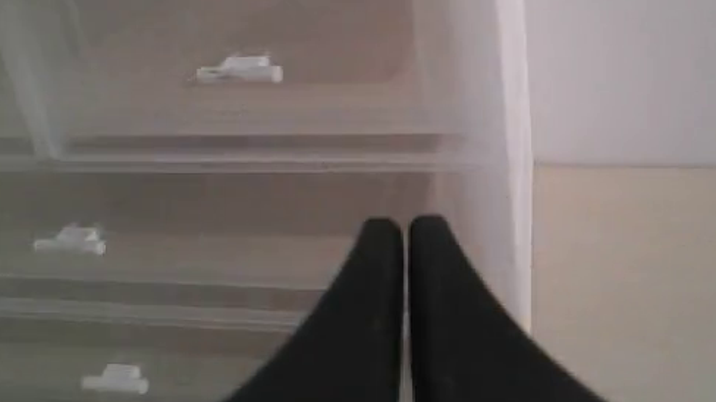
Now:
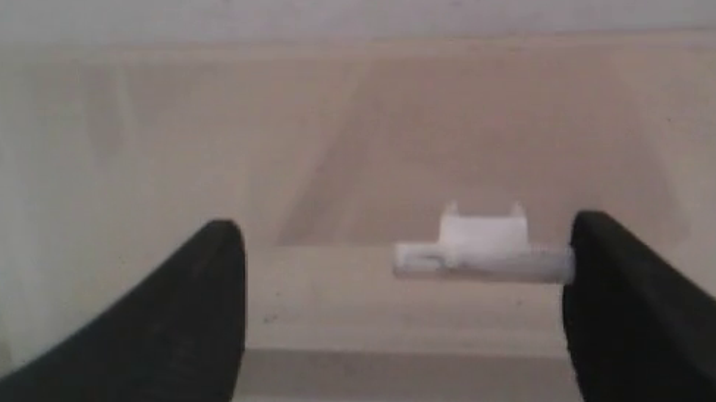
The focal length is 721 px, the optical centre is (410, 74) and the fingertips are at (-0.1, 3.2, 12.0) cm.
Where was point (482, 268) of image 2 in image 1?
[238, 76]
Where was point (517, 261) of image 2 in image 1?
[253, 72]
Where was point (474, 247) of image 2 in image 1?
[237, 68]
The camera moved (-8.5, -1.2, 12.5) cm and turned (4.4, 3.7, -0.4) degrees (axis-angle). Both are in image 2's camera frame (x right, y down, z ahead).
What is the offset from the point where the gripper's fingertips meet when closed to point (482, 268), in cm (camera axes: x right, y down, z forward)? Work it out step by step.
Match in image 1: (238, 76)
Lens distortion: small
Without the rotation = (238, 76) rotated by (-4.4, -3.7, 0.4) degrees = (187, 131)
Parallax in x = 187 - 482 = -295 px
Pixels from centre = 187 - 410 = -223 px
Depth = (focal length · move right - pixels from centre · move ahead) / parallax = (721 · (-8.5) - (-223) · 12.5) / (-295) = (-6128.5 - (-2787.5)) / (-295) = -3341 / (-295) = 11.3 cm
Right of the camera = (x - centre x) · depth / focal length = (482 - 410) · 11.3 / 721 = 1.1 cm
Down from the camera = (y - centre y) · depth / focal length = (268 - 74) · 11.3 / 721 = 3.0 cm
Offset = (right, down, depth) - fingertips = (1.1, 3.0, 11.3) - (-0.1, 3.2, 12.0) = (1.2, -0.2, -0.7) cm
Between the fingers? yes
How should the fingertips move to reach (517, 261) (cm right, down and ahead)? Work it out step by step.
Match in image 1: (253, 72)
Lens distortion: small
Without the rotation = (253, 72) rotated by (-4.4, -3.7, 0.4) degrees = (203, 127)
Parallax in x = 203 - 517 = -314 px
Pixels from centre = 203 - 410 = -207 px
Depth = (focal length · move right - pixels from centre · move ahead) / parallax = (721 · (-8.5) - (-207) · 12.5) / (-314) = (-6128.5 - (-2587.5)) / (-314) = -3541 / (-314) = 11.3 cm
Right of the camera = (x - centre x) · depth / focal length = (517 - 410) · 11.3 / 721 = 1.7 cm
Down from the camera = (y - centre y) · depth / focal length = (261 - 74) · 11.3 / 721 = 2.9 cm
Offset = (right, down, depth) - fingertips = (1.7, 2.9, 11.3) - (-0.1, 3.2, 12.0) = (1.8, -0.3, -0.7) cm
Between the fingers? yes
